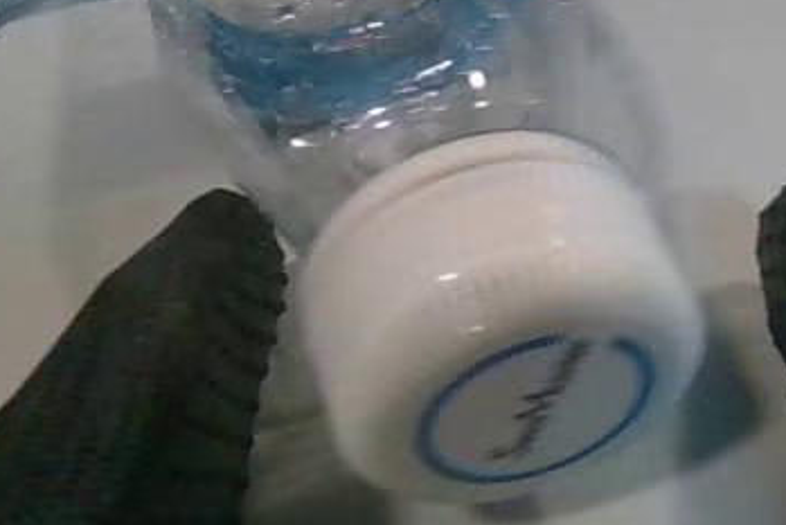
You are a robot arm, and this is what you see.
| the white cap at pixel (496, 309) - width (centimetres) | 3.1 |
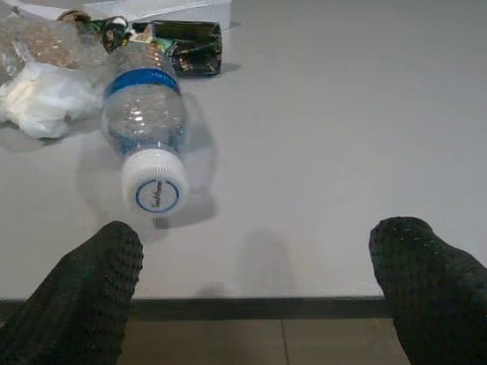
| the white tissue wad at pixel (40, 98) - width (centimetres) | 6.2 |
